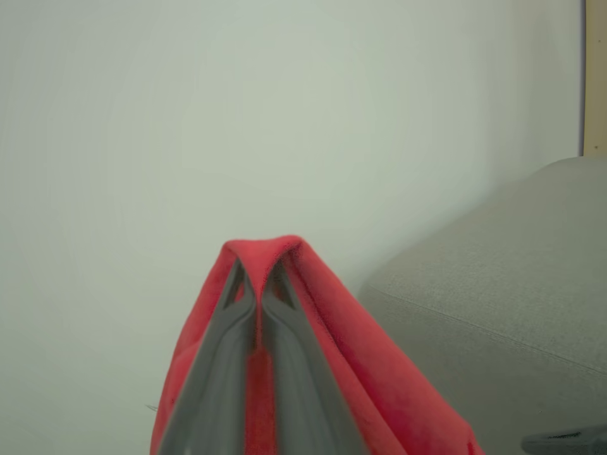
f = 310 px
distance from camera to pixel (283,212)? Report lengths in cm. About 79.8 cm from the camera.
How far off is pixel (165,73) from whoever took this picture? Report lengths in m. It's 0.599 m away.
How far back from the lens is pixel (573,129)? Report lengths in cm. Depth: 155.9 cm.
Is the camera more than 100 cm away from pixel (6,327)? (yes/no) no
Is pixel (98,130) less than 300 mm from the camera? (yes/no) no
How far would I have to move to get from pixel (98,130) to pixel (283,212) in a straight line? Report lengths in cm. Around 44.9 cm.
